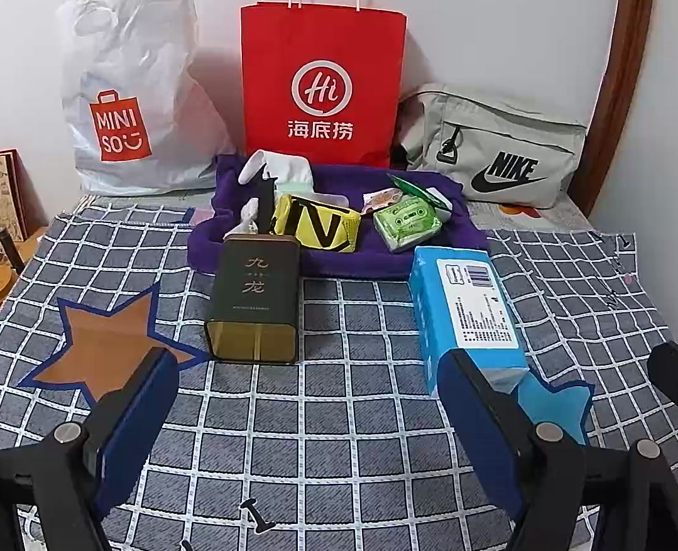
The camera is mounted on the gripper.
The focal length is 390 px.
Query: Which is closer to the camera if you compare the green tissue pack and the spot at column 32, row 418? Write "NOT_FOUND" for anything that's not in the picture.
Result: The closer one is the spot at column 32, row 418.
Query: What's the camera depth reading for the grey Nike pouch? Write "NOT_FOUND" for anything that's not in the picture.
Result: Estimated at 55.9 cm.
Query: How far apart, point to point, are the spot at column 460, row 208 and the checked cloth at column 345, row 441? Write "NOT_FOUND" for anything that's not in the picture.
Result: Straight line: 36.2 cm.
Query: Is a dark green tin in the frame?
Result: Yes.
